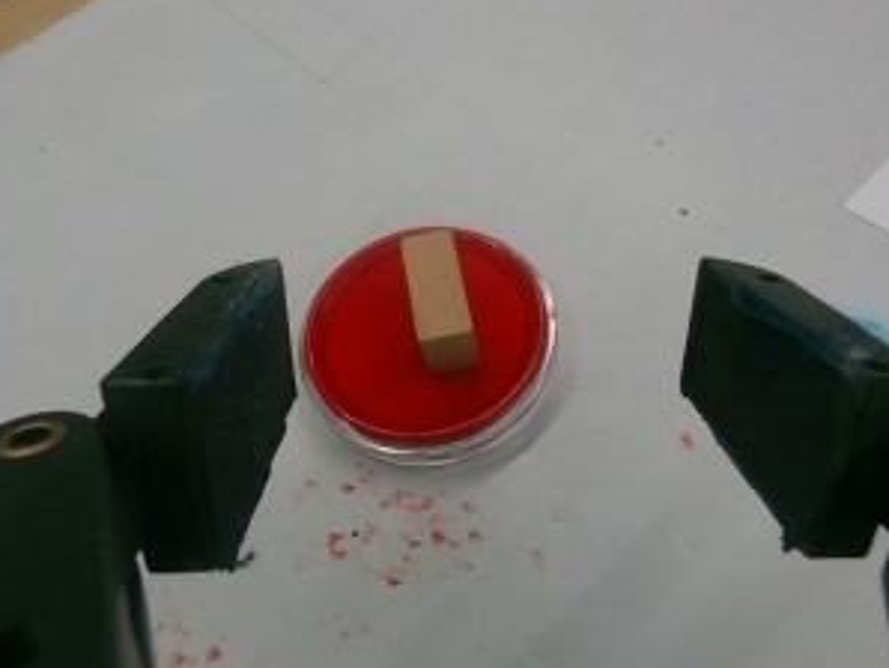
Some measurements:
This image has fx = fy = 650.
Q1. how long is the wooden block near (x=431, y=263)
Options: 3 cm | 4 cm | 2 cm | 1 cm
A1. 4 cm

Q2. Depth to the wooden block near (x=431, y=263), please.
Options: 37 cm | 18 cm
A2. 18 cm

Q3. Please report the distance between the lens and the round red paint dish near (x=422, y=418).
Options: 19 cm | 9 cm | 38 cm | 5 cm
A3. 19 cm

